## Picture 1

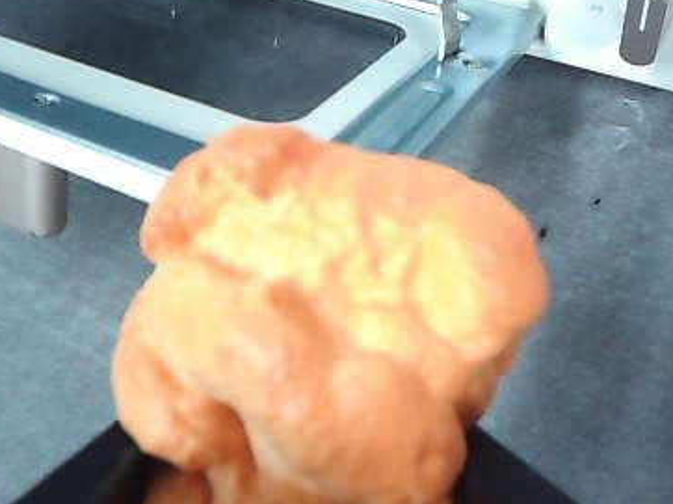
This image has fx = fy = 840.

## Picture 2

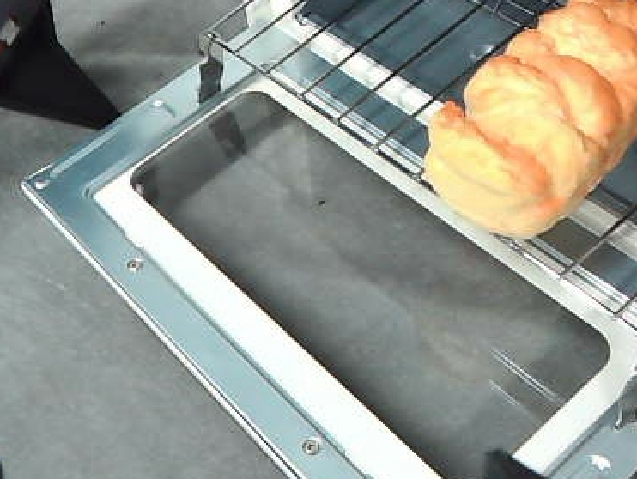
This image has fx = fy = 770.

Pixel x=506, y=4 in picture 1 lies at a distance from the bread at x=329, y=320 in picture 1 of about eight inches.
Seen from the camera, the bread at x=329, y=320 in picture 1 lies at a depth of four inches.
